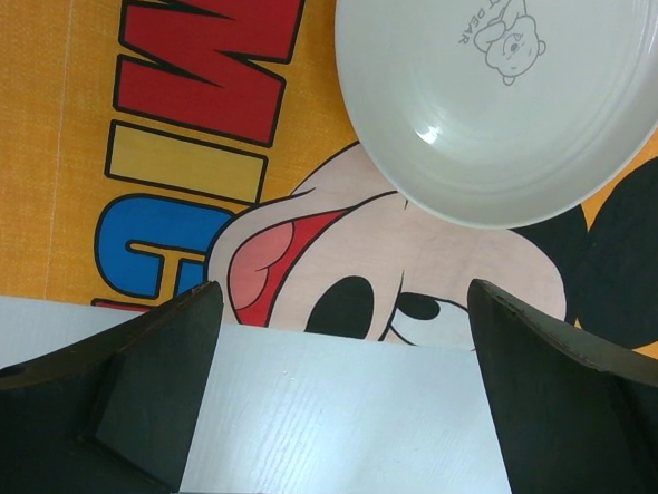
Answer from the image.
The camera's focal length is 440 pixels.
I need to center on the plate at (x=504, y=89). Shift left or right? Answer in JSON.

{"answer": "right"}

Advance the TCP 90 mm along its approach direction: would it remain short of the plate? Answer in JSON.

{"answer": true}

